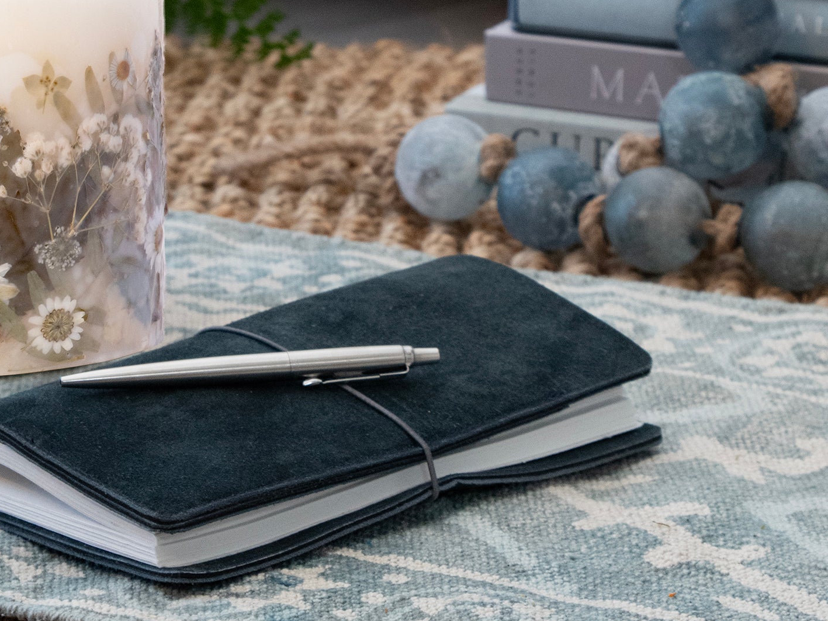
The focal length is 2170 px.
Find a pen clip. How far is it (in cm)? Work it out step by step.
Location: (349, 378)
Edge pixels: (301, 382), (408, 370)
Apparent size = sqrt((408 - 301)**2 + (382 - 370)**2) = 108 px
Actual size ~ 3.6 cm
Distance from the camera = focal length * actual size / apparent size = 2170 * 3.6 / 108 = 72.3 cm
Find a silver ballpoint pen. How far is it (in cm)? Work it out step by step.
Location: (263, 368)
Edge pixels: (60, 379), (435, 358)
Apparent size = sqrt((435 - 60)**2 + (379 - 358)**2) = 376 px
Actual size ~ 12.4 cm
Distance from the camera = focal length * actual size / apparent size = 2170 * 12.4 / 376 = 71.6 cm
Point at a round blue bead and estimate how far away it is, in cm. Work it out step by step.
Location: (656, 219)
Edge pixels: (647, 169), (667, 273)
Apparent size = sqrt((667 - 647)**2 + (273 - 169)**2) = 106 px
Actual size ~ 4.6 cm
Distance from the camera = focal length * actual size / apparent size = 2170 * 4.6 / 106 = 94.2 cm
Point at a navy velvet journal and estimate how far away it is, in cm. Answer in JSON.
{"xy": [319, 425], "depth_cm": 70.0}
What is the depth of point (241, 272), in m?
0.951
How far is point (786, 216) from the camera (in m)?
0.925
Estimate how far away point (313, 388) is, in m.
0.720
